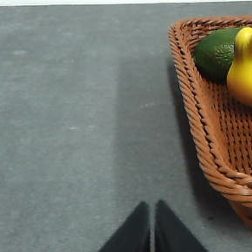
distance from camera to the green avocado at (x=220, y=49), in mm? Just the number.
392
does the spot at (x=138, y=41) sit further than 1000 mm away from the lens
no
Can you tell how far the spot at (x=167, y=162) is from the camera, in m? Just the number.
0.328
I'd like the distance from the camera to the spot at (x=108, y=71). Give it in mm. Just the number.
476
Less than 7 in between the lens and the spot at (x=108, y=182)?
no
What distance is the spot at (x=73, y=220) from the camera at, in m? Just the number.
0.280
